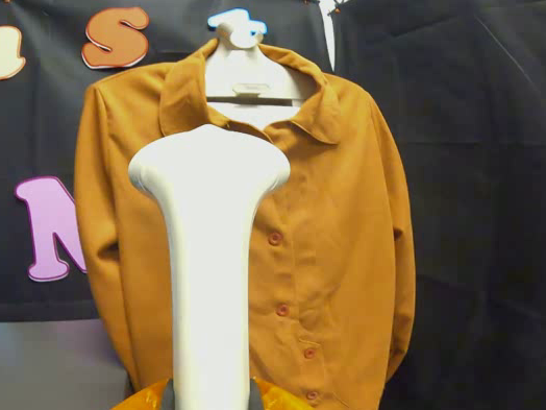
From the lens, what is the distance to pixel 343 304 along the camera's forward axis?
431 mm

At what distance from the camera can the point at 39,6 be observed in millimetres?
693

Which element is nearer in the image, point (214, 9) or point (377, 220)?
point (377, 220)

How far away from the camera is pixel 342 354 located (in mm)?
420

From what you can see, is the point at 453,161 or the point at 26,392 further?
the point at 453,161

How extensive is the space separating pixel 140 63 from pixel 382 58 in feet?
2.488

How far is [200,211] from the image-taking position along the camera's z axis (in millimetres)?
140

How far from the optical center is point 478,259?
702 millimetres

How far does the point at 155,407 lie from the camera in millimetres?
95

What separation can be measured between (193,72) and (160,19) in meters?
0.757

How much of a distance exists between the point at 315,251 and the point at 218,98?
0.249 metres

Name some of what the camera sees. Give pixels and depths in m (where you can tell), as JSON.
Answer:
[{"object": "smooth white plastic garment steamer", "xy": [208, 267], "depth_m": 0.129}, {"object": "white hanger", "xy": [250, 73]}]

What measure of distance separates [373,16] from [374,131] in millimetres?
861

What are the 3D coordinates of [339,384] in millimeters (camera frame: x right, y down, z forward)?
(104, 281, 412)

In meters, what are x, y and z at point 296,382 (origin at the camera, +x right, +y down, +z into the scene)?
(0.040, 0.259, 0.386)

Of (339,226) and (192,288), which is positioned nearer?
(192,288)

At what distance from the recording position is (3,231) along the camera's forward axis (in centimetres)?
69.1

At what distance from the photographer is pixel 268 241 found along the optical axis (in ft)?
1.312
